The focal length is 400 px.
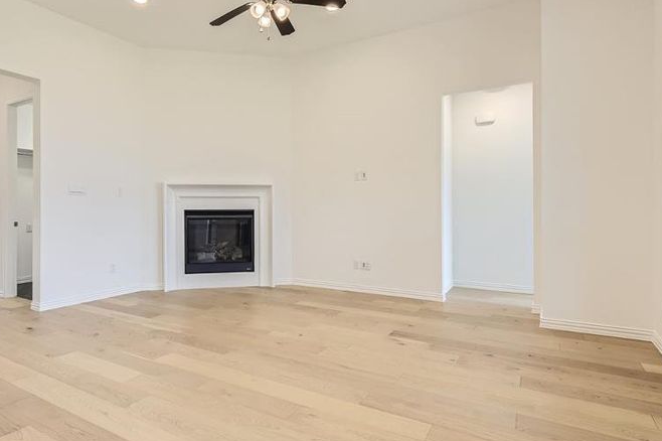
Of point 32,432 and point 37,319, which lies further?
point 37,319

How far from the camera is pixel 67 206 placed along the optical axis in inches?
173

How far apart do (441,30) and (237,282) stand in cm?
406

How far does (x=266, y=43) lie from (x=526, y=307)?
440 centimetres

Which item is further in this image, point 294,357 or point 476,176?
point 476,176

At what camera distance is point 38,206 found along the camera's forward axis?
4.16 meters

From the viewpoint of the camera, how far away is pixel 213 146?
5.35 metres

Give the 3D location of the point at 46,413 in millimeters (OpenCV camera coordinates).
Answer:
(-1531, 1030, 2155)

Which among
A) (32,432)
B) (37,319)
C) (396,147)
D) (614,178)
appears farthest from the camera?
(396,147)

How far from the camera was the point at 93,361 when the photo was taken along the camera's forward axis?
112 inches

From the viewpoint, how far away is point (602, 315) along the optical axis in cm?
338

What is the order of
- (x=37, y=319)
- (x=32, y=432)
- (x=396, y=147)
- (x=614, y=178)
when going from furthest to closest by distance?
1. (x=396, y=147)
2. (x=37, y=319)
3. (x=614, y=178)
4. (x=32, y=432)

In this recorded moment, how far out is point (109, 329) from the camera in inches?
140

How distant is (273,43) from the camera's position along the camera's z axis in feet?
16.4

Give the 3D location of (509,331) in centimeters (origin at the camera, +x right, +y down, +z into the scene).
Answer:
(155, 96, 352)

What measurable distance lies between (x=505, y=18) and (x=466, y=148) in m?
1.76

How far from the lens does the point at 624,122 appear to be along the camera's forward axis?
3.19 m

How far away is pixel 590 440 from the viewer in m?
1.92

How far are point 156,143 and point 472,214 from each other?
4370mm

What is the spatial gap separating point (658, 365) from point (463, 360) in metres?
1.27

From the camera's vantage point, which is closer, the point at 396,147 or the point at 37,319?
the point at 37,319

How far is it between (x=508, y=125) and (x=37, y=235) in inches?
225

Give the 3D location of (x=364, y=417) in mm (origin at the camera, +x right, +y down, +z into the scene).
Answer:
(173, 1019, 2120)
